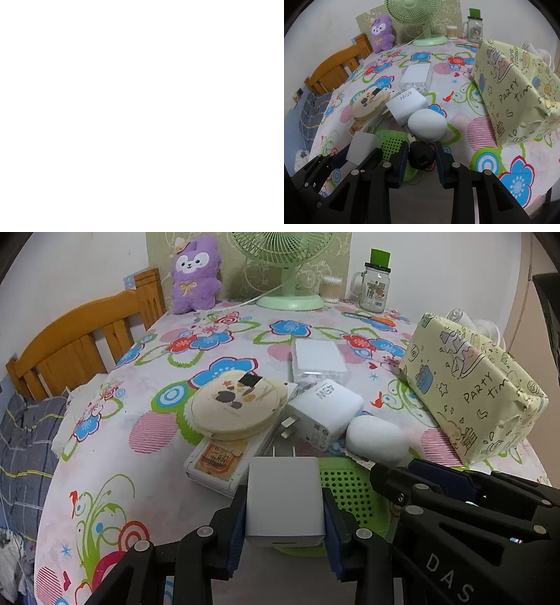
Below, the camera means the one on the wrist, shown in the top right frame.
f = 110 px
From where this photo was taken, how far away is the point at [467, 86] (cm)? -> 19.7 cm, roughly.
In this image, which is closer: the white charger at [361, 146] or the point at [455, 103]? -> The white charger at [361, 146], it seems.
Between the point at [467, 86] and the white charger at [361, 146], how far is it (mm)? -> Straight line: 214 mm.
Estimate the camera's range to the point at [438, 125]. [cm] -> I'd estimate 13.7 cm.
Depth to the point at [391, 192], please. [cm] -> The depth is 11.2 cm.
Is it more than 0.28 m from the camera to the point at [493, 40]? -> no
